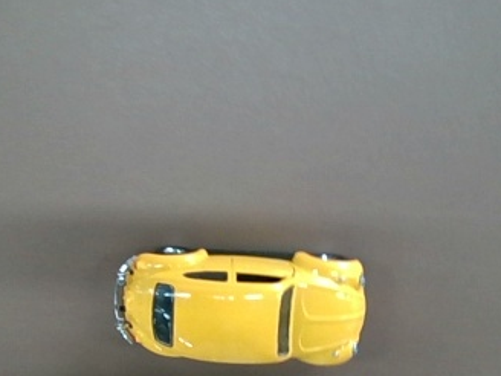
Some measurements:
**Question:** 2.5 cm of clearance, enough for the yellow beetle car at (194, 304)? Yes or no?
**Answer:** No.

**Question:** The yellow beetle car at (194, 304) — depth, in cm? Round it.
**Answer:** 24

**Question:** Measure longest side of the yellow beetle car at (194, 304). Answer in cm. Round it.
**Answer:** 11

